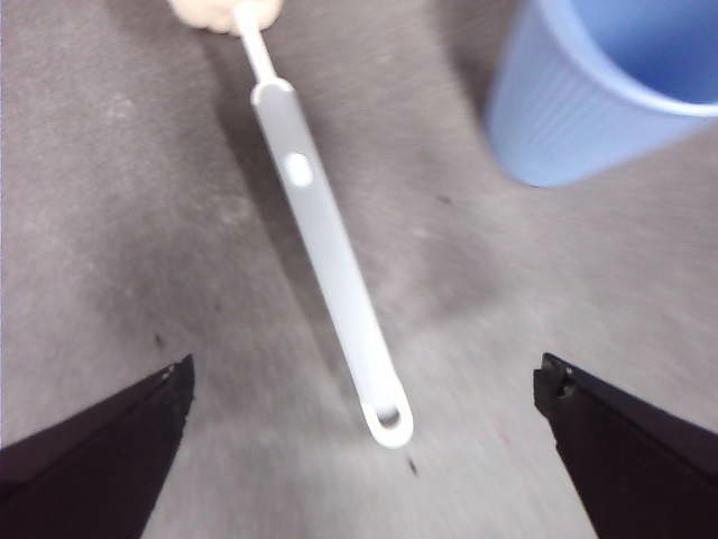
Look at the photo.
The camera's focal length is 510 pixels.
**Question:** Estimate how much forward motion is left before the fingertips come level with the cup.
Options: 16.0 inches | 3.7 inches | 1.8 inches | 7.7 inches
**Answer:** 1.8 inches

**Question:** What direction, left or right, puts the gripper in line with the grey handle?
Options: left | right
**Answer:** left

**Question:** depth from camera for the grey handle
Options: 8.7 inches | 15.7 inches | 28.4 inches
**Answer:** 8.7 inches

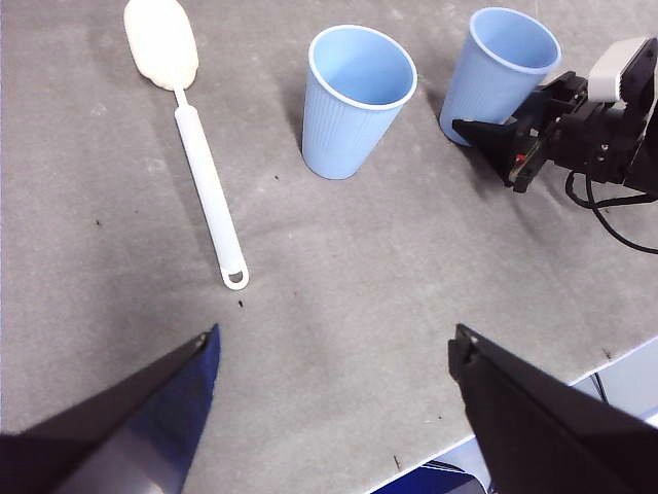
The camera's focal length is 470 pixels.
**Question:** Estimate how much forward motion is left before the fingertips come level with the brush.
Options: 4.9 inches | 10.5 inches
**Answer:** 10.5 inches

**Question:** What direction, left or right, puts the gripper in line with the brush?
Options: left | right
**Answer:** left

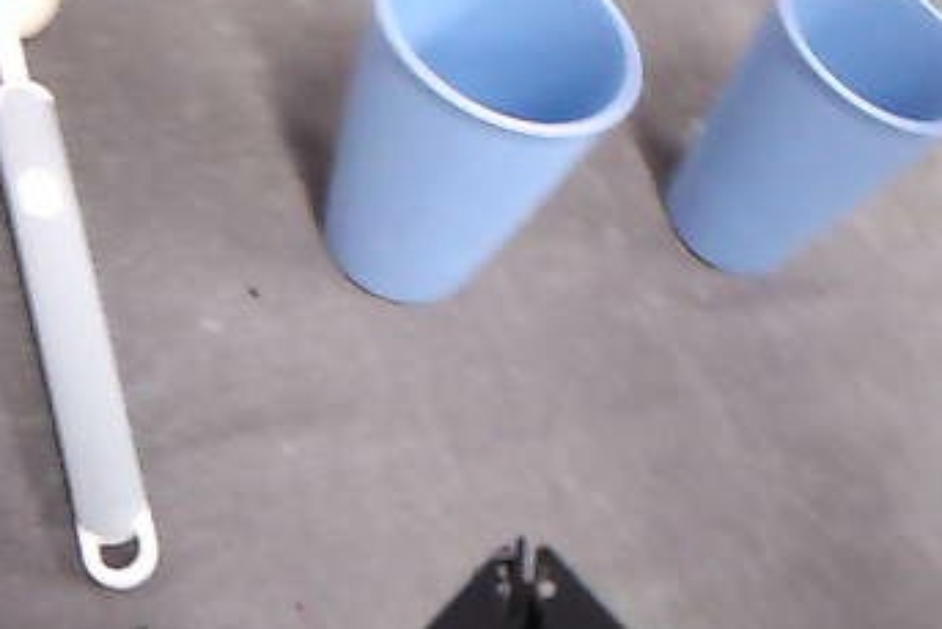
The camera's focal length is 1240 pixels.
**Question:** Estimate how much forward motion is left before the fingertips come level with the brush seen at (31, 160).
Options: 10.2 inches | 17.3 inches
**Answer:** 10.2 inches

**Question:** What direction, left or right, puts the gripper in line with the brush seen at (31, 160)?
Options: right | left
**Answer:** left

